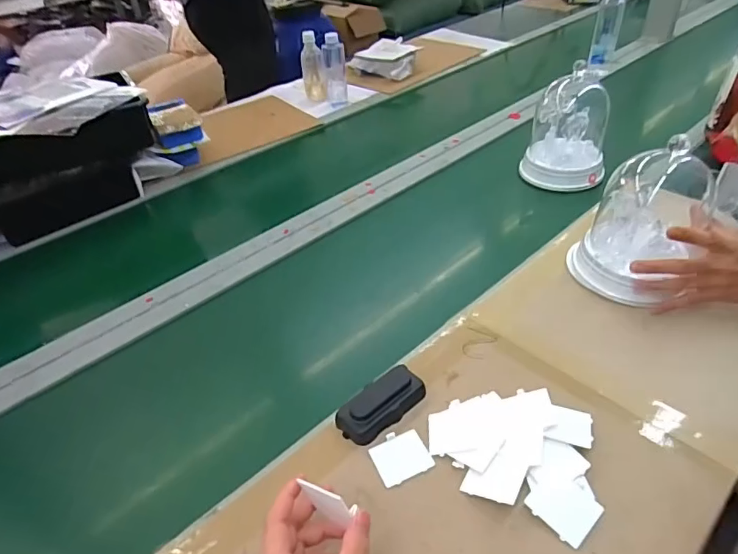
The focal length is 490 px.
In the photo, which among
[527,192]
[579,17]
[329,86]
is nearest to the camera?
[527,192]

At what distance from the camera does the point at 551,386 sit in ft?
1.787

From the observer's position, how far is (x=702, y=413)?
0.559 metres

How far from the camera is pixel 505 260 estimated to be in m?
0.961

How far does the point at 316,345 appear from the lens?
0.876 meters

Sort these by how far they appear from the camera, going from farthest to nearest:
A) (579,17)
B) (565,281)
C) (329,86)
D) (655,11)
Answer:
(579,17), (655,11), (329,86), (565,281)

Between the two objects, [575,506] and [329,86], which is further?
[329,86]

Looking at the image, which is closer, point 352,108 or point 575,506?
point 575,506

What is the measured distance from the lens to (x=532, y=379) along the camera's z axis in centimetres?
56.1

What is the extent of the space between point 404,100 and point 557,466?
1200 mm

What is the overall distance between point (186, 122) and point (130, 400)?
62.9 cm

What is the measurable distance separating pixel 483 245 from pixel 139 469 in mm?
695

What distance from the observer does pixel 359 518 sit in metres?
0.393

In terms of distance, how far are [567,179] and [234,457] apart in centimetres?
76.4

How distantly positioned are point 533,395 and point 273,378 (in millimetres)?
449

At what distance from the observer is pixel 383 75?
147.1 centimetres

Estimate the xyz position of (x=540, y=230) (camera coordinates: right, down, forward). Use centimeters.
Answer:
(33.9, -9.2, 96.5)

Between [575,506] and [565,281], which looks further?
[565,281]

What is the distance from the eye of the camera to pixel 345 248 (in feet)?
2.925

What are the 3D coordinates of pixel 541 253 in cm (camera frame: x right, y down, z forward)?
(26.9, -3.7, 75.9)

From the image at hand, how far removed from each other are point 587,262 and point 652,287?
92 mm

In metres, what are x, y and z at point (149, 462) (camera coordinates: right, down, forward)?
(-0.306, 0.260, 0.682)

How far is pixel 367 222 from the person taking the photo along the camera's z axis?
0.900 metres
